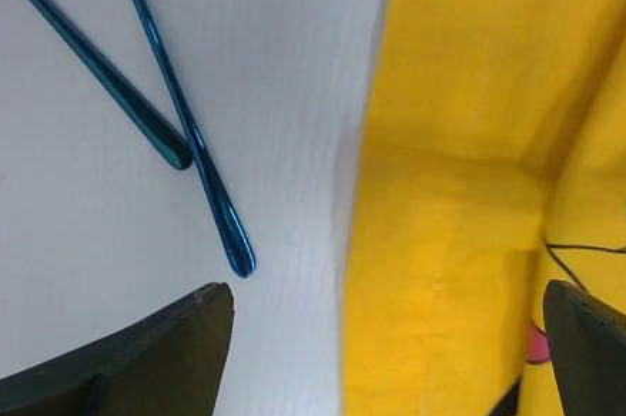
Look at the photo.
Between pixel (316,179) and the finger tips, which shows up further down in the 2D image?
the finger tips

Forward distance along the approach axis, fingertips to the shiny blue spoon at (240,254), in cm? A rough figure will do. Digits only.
7

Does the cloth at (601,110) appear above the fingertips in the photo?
yes

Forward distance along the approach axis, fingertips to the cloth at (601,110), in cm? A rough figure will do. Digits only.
11

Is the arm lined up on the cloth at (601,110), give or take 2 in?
no

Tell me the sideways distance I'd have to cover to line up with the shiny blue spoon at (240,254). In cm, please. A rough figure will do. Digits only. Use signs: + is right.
-7

